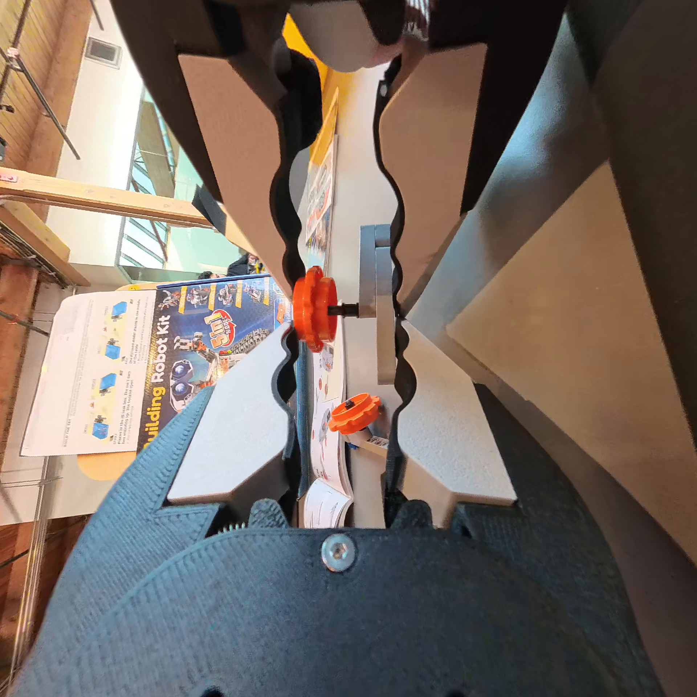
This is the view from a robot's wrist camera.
### i need the depth for the spot at pixel 13,61
116.5 inches

### Can you tell if the spot at pixel 272,33 is more than 5.6 inches away from the camera?
No

### Check: the spot at pixel 388,203 nearer than 10 inches to camera?
Yes

### Can you tell how far the spot at pixel 5,597 is from the camera?
139.4 inches

### So how far is the spot at pixel 422,158 from the spot at pixel 272,33?
1.9 inches

### Compute the norm of the vector from the spot at pixel 388,203 to the spot at pixel 573,361.
6.4 inches

